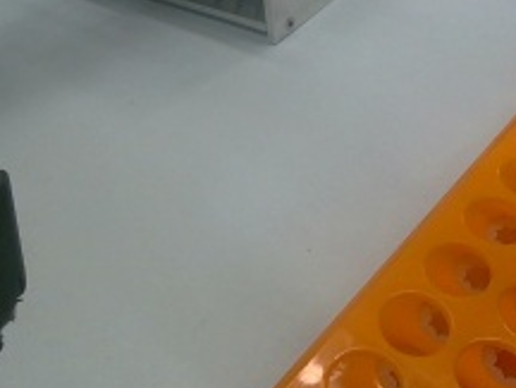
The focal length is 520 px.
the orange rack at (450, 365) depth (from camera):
0.131 m
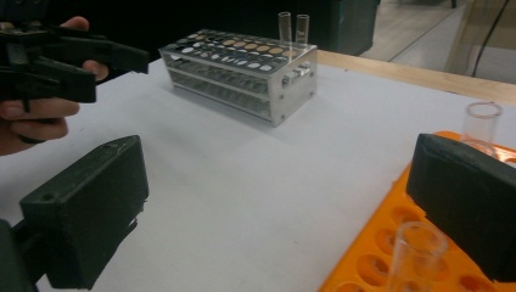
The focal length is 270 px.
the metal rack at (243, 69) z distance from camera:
0.328 m
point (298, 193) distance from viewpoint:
0.262 m
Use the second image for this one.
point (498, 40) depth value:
1.152 m
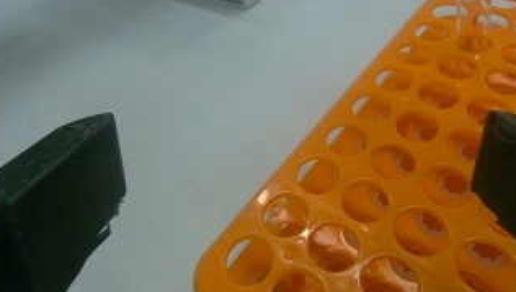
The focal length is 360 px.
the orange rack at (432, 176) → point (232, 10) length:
0.265 m
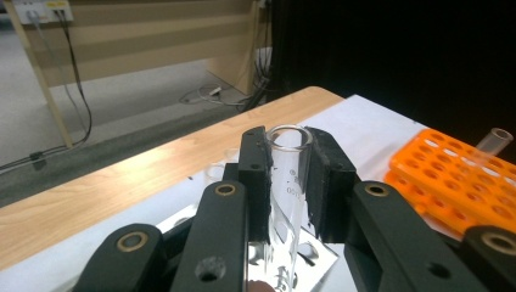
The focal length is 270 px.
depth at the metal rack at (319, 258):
0.177 m
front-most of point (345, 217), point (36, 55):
Point (345, 217)
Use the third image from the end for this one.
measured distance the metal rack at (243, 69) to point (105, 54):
0.150 m
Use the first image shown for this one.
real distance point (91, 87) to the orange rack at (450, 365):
0.277 m
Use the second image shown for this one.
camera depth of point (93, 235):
0.062 m
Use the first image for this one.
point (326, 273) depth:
0.212 m
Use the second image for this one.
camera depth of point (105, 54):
0.264 m
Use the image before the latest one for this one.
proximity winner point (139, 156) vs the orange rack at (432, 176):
The orange rack at (432, 176)
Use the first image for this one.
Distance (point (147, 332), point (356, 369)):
0.098 m
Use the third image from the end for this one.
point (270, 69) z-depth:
0.318 m
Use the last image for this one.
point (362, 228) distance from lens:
0.067 m
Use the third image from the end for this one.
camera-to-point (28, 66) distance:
0.188 m
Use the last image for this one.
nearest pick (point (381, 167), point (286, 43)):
Point (381, 167)
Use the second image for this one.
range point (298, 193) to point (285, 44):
0.218 m
